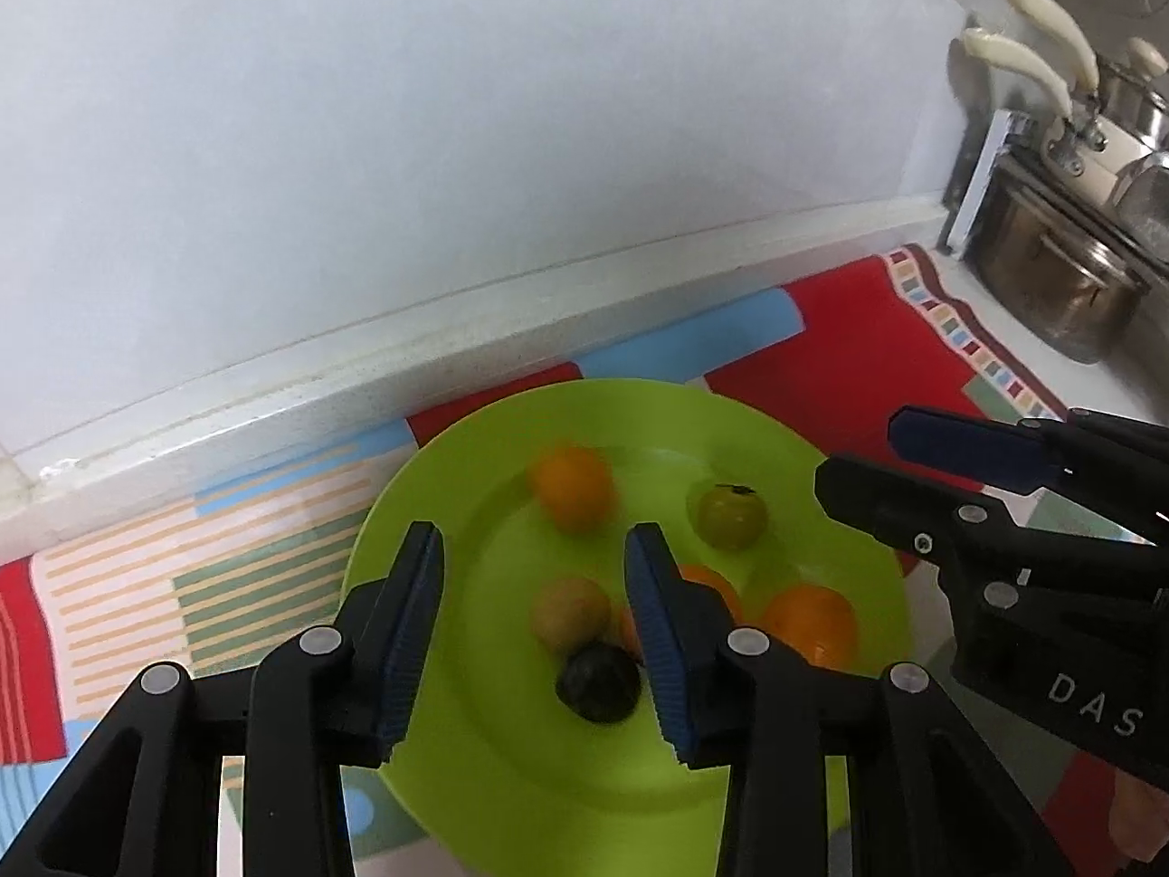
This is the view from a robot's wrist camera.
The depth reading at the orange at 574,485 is 21.3 cm.
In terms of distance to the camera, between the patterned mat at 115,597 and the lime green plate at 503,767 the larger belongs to the patterned mat.
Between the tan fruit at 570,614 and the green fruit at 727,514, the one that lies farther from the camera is the green fruit.
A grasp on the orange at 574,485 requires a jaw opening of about 3.1 cm.
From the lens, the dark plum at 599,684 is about 15.8 cm away.
